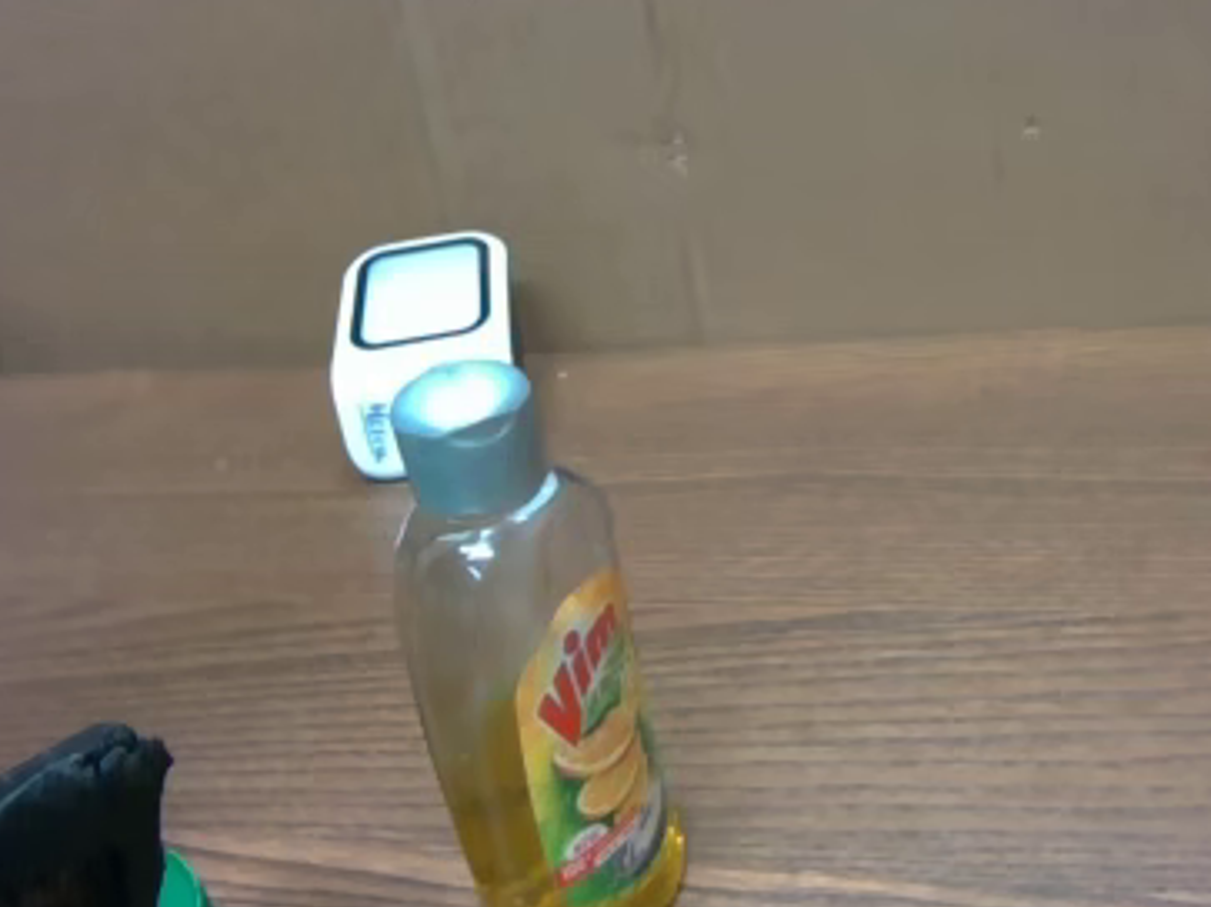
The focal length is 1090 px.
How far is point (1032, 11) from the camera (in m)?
0.54
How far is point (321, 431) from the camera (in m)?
0.61
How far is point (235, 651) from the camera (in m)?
0.43
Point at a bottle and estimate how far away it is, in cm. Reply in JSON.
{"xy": [508, 598], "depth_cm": 24.0}
